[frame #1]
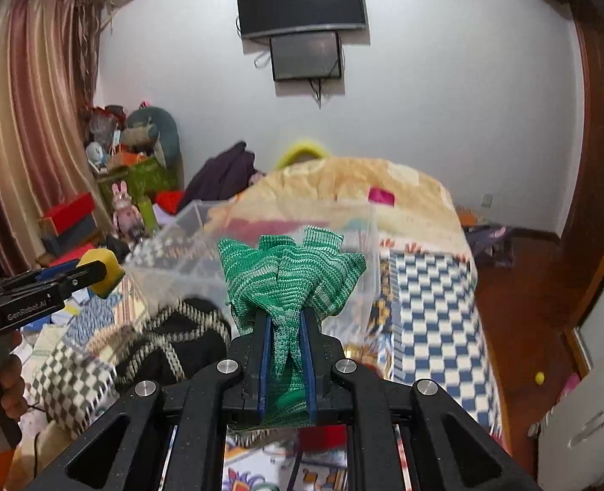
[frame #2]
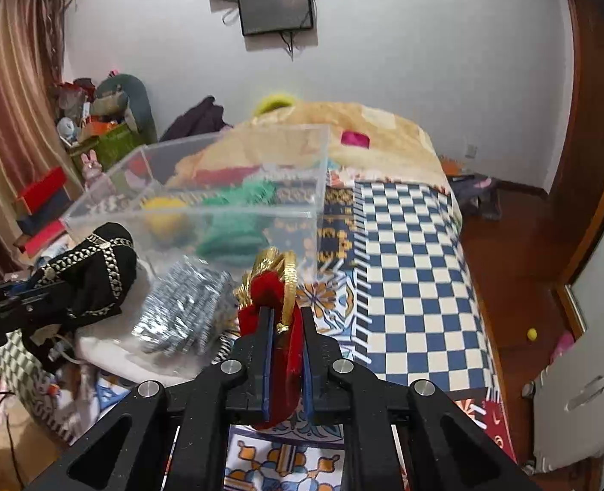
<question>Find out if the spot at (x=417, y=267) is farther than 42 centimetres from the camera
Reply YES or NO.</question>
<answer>NO.</answer>
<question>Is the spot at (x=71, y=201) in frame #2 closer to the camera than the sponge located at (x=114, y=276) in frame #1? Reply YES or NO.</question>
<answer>NO.</answer>
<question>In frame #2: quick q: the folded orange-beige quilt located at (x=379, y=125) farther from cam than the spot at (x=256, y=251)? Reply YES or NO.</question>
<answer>YES.</answer>
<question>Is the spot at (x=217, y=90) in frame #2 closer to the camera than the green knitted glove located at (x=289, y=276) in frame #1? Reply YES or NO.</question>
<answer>NO.</answer>
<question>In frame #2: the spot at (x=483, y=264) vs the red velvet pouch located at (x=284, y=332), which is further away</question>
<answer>The spot at (x=483, y=264).</answer>
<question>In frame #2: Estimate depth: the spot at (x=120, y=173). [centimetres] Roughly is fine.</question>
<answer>26 centimetres.</answer>
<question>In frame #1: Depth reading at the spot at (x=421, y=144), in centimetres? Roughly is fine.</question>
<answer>144 centimetres.</answer>
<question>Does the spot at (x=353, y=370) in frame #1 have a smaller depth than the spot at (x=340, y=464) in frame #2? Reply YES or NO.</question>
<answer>YES.</answer>
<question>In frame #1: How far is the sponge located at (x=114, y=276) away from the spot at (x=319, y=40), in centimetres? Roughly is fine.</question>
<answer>153 centimetres.</answer>
